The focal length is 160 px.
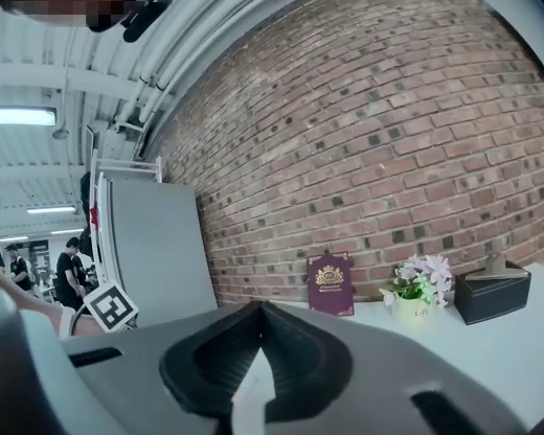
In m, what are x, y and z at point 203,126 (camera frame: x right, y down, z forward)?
(-0.484, -0.667, 0.988)

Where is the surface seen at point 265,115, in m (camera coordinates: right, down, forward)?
(-0.028, -0.514, 0.718)

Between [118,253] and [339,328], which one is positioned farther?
[118,253]

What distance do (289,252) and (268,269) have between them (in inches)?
5.92

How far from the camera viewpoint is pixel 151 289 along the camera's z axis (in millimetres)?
588

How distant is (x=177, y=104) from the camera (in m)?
1.24

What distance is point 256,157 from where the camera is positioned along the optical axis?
759 millimetres

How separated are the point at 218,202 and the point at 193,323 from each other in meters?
0.92

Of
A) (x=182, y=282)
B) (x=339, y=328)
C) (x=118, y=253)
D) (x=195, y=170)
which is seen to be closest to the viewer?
(x=339, y=328)

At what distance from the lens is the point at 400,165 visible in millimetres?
449

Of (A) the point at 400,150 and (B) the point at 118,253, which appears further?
(B) the point at 118,253

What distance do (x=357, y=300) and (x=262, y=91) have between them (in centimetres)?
108.2

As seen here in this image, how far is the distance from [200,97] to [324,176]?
1.19 m

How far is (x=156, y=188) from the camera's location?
2.392 ft

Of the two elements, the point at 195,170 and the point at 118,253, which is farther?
the point at 195,170

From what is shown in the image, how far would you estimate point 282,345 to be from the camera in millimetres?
68

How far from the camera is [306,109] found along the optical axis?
61.0 centimetres

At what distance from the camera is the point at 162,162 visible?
138.3 centimetres

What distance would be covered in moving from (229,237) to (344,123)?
793mm

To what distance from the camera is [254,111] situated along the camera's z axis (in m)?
0.75

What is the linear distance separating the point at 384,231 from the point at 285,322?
1.870 ft

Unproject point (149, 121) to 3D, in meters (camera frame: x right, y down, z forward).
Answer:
(-1.280, -1.037, 1.247)

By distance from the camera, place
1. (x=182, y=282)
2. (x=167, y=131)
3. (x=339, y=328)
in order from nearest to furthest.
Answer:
(x=339, y=328), (x=182, y=282), (x=167, y=131)
